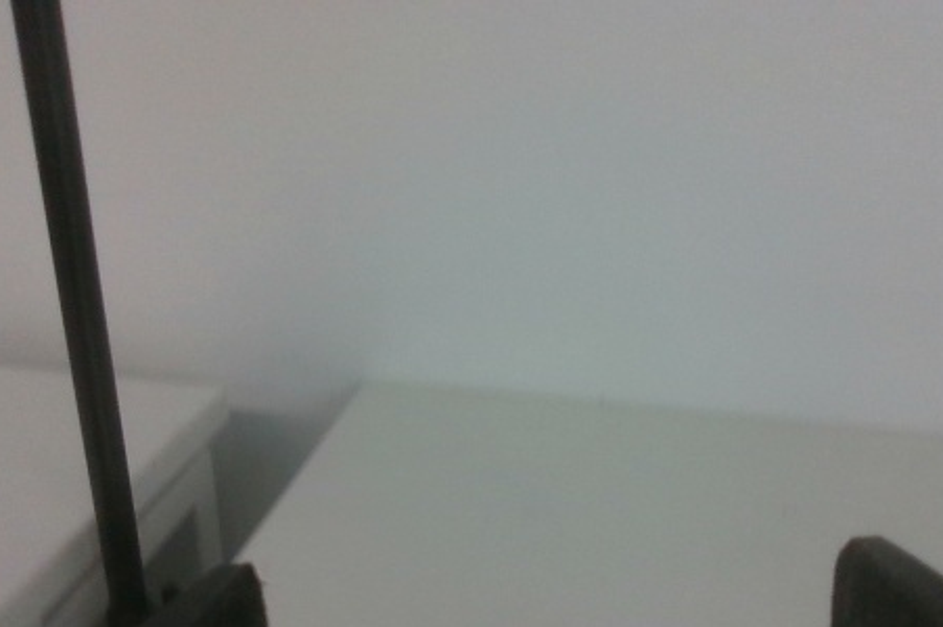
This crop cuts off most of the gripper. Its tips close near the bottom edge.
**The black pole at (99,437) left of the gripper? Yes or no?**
yes

